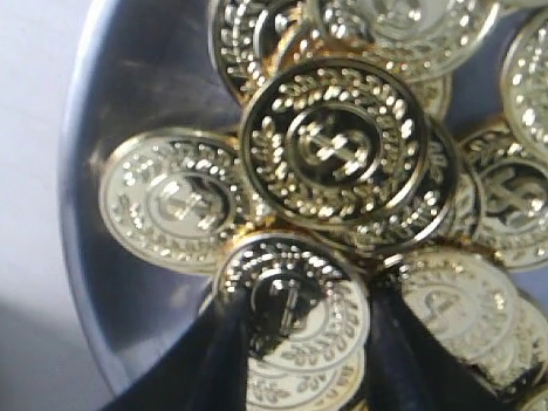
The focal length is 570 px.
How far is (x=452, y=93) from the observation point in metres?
0.106

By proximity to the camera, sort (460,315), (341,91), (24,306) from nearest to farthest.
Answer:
(341,91), (460,315), (24,306)

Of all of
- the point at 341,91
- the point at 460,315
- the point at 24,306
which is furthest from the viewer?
the point at 24,306

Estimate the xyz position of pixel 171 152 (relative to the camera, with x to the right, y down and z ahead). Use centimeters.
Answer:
(-2.0, -1.0, 11.2)

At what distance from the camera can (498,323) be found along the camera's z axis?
4.84 inches

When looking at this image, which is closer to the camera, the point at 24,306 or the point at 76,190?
the point at 76,190

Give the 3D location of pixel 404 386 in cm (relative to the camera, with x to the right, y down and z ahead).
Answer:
(1.9, 2.7, 8.6)

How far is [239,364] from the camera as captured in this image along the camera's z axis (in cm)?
10.3

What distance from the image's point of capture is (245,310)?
0.108 metres

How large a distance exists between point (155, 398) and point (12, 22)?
0.262ft

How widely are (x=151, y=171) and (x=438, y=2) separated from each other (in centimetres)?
6.1

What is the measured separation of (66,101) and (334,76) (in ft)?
0.165

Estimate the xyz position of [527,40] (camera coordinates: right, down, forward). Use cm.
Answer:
(4.6, -3.0, 10.1)

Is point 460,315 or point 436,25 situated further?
point 460,315

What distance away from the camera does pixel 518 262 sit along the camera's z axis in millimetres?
119

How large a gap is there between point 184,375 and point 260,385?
4.4cm

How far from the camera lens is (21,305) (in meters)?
0.144

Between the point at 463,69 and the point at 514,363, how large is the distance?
0.066 metres

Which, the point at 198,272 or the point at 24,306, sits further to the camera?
the point at 24,306

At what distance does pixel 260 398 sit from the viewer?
126 millimetres

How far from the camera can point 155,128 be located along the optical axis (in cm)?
11.2

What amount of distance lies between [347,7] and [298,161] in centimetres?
2.8

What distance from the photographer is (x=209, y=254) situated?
11.8 cm
